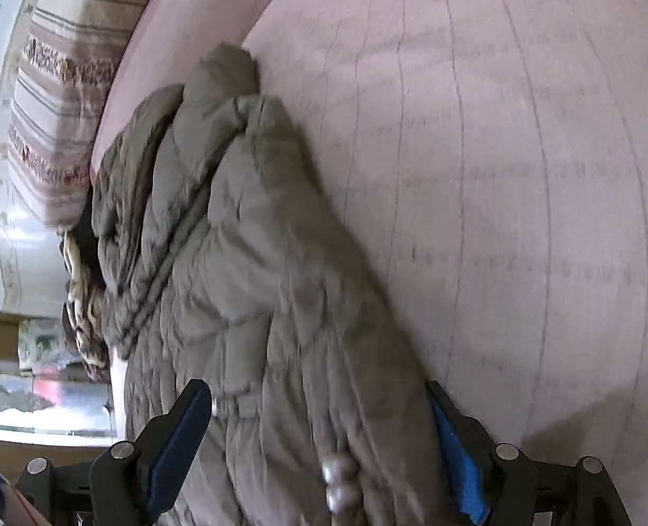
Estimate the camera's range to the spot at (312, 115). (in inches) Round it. 9 in
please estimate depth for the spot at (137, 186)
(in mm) 313 mm
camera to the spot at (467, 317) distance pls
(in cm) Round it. 11 cm
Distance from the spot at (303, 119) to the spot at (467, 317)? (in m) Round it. 0.19 m
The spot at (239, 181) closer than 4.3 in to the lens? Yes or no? no
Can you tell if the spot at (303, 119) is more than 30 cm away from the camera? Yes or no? no
